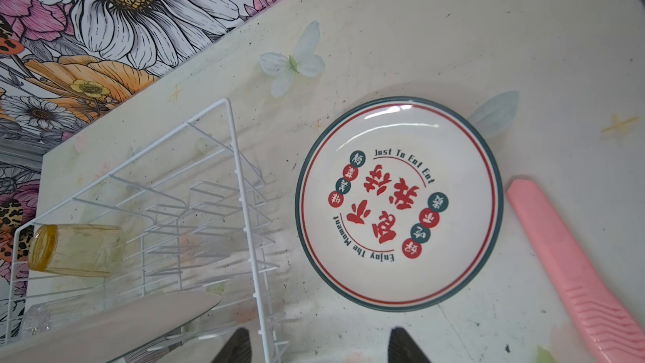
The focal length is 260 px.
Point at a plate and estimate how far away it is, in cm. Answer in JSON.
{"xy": [399, 195], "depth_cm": 26.9}
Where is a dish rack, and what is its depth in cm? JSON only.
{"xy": [183, 197], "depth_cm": 42.7}
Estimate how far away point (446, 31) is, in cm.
28.7
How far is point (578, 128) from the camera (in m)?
0.225
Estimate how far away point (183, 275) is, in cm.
39.7
